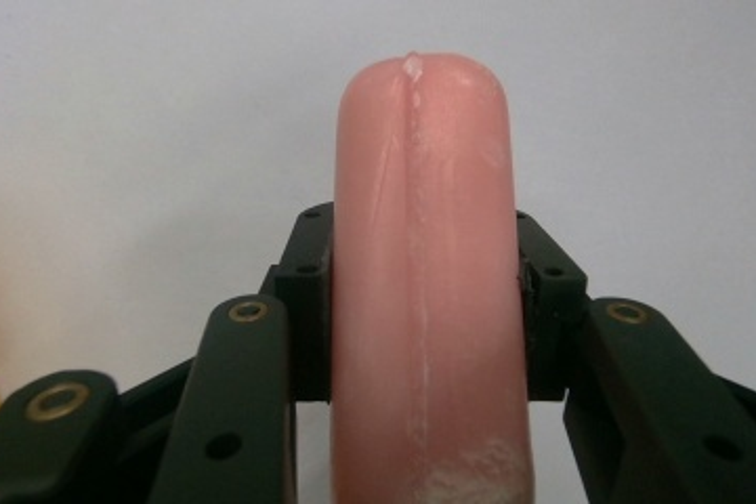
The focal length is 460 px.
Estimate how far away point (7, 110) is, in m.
0.183
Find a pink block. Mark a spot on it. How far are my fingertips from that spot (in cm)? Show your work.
Where the fingertips would meet: pixel (402, 232), depth: about 10.8 cm
Pink block: pixel (429, 393), depth: about 7.1 cm
Forward = object depth - fingertip depth = 7.1 - 10.8 = -3.7 cm
Right of the fingertips: about 0.3 cm
Down from the fingertips: about 2.7 cm
Distance = sqrt(forward^2 + right^2 + down^2) = sqrt((-3.7)^2 + 0.3^2 + 2.7^2) = 4.6 cm
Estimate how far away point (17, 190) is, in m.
0.172
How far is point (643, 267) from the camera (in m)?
0.180
